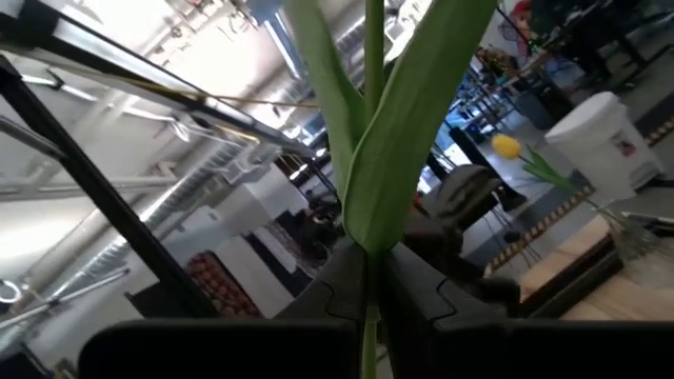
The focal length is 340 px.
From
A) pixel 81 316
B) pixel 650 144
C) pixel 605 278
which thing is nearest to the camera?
pixel 605 278

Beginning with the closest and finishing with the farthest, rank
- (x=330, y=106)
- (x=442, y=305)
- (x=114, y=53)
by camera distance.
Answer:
(x=442, y=305)
(x=330, y=106)
(x=114, y=53)

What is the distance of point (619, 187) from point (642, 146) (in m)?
0.281

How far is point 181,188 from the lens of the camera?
486.8 cm

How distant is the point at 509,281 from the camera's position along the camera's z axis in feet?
1.092

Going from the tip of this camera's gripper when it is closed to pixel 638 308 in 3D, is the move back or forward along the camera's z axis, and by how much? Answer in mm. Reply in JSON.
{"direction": "forward", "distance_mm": 399}

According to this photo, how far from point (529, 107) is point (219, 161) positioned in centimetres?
432.3

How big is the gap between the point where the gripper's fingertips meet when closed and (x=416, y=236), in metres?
0.242

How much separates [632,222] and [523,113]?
467.1cm

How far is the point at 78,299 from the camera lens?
171.11 inches

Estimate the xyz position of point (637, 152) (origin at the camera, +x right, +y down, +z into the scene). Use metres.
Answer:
(1.859, -0.244, 2.116)

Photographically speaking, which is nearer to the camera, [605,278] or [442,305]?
[442,305]

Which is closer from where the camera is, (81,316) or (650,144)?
(650,144)

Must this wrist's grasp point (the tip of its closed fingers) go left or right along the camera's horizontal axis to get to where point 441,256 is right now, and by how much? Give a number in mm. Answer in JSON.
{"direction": "right", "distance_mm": 92}

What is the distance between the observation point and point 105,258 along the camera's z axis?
4.516m

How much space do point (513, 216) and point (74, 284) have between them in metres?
5.255

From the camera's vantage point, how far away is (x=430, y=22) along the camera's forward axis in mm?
85

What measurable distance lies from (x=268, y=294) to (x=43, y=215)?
2.640m

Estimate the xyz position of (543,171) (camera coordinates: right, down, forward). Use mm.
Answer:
(325, -32, 542)

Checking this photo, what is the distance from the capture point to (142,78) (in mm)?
1712

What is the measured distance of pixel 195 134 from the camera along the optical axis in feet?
14.174

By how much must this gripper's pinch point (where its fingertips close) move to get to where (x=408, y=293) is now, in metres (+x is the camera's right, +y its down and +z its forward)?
(0.004, 0.004, -0.035)

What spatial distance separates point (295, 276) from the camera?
521.0 centimetres

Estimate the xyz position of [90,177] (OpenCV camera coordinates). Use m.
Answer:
(-0.460, -0.025, 0.624)

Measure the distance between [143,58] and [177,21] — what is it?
3.592 feet

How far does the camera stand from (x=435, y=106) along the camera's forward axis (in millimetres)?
91

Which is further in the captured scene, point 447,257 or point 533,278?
point 533,278
